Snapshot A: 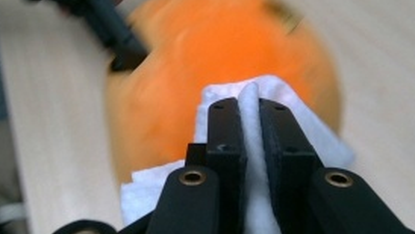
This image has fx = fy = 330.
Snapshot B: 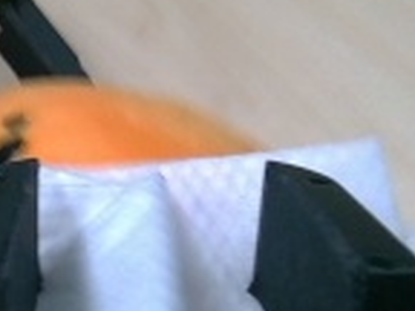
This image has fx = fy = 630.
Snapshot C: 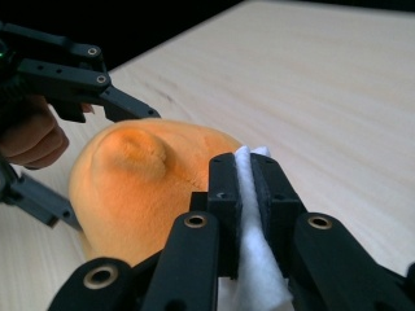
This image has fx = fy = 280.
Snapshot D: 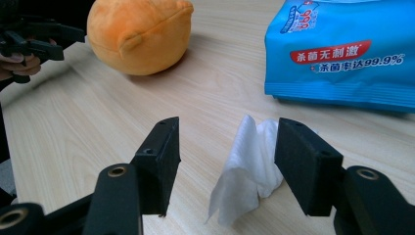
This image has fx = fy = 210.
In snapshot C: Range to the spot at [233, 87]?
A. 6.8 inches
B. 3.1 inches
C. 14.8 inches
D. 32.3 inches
C
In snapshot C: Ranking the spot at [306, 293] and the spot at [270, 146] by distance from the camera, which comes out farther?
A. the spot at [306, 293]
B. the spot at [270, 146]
B
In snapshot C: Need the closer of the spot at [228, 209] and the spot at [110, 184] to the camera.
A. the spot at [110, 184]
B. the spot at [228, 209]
B
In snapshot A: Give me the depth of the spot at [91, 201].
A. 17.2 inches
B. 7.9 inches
B
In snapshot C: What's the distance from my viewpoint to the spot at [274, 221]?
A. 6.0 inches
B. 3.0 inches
B
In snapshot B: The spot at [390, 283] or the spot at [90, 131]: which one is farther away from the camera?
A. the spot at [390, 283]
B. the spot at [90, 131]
B
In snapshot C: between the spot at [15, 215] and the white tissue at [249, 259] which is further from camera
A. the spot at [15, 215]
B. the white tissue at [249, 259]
A
